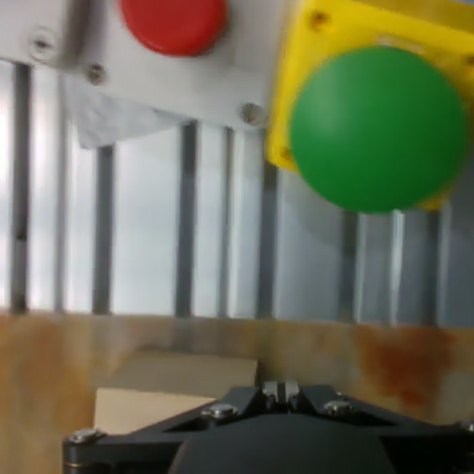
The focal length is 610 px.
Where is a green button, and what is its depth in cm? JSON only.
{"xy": [378, 117], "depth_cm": 19.7}
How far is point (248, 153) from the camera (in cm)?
29.8
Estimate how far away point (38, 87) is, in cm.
29.7
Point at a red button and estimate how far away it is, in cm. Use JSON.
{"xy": [174, 14], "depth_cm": 19.6}
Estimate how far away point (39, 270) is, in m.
0.302
